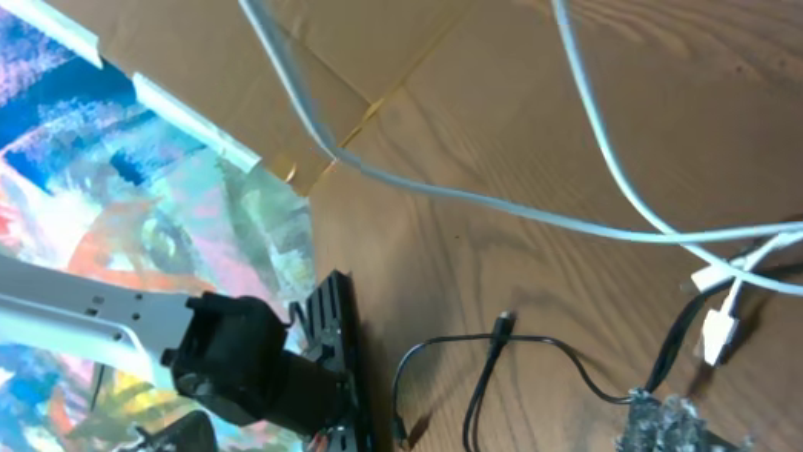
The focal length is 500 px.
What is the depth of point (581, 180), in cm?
39.6
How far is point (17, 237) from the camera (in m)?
0.883
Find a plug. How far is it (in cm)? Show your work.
Location: (719, 331)
Endpoints: (703, 360), (726, 314)
Size in the image = sqrt((726 - 703)**2 + (360 - 314)**2) = 51 px
Physical size ~ 2.6 cm
Depth = focal length * physical size / size in the image = 500 * 2.6 / 51 = 25.5 cm
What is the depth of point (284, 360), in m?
0.414
